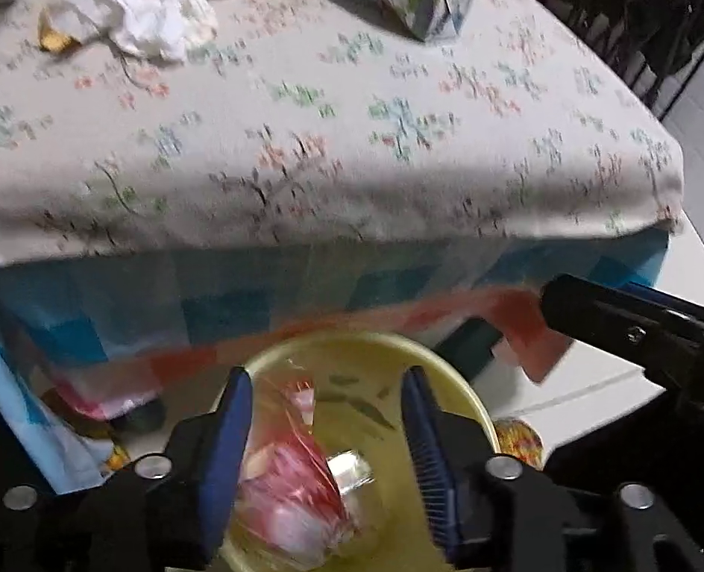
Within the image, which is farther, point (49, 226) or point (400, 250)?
point (400, 250)

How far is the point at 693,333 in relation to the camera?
0.09 metres

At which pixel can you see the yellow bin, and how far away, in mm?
(400,476), 443 mm

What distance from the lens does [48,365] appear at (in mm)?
250

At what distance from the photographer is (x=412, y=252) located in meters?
0.27

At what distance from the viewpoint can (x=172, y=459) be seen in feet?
0.27

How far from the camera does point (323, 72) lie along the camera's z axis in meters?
0.23

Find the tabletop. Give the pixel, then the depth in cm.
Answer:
[297, 168], 18.7 cm

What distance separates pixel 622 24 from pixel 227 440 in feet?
4.96

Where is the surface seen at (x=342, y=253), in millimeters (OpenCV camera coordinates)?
(-5, -18, 248)

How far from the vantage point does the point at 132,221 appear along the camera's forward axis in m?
0.17

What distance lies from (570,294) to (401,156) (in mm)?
104

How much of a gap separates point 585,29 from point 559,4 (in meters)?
0.22

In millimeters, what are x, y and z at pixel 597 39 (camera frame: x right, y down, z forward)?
(779, -749, 1129)

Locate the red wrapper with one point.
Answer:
[286, 477]

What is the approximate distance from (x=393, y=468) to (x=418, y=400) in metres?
0.39

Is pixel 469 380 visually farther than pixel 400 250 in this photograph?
Yes

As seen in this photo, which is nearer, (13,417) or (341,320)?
(13,417)

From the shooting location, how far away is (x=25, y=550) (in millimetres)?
50

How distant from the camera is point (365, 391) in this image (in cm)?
42.1
